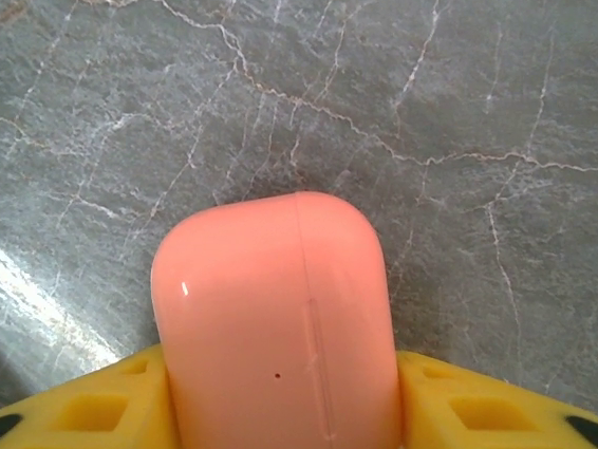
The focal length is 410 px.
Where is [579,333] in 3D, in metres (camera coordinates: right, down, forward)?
(0.064, 0.025, 0.095)

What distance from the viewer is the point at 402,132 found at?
0.290 ft

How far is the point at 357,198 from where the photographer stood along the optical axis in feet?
0.296

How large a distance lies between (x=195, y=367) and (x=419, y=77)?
2.87 inches

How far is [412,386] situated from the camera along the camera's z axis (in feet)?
0.253

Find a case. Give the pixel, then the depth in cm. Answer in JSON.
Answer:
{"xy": [281, 314], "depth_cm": 7.2}

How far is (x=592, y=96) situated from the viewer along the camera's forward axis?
88 millimetres

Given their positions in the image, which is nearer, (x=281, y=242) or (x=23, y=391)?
(x=281, y=242)

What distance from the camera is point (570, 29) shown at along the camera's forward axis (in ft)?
0.282

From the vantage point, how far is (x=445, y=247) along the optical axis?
0.092 metres

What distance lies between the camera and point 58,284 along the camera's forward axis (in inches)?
3.60

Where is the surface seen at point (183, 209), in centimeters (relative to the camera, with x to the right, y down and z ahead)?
(-2.5, -0.3, 9.0)

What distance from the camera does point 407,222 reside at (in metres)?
0.091

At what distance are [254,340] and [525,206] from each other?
2.56 inches

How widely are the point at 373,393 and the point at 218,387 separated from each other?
28 mm
